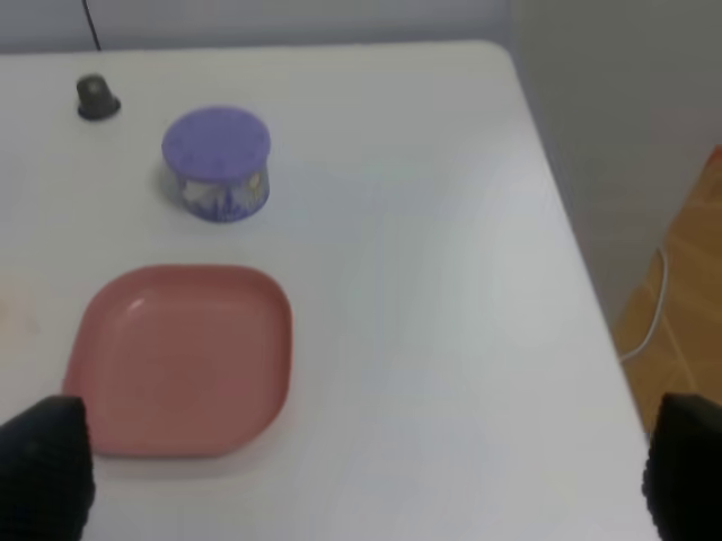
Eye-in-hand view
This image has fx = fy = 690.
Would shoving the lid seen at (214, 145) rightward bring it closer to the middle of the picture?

Yes.

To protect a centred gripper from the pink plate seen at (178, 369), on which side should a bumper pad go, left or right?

Left.

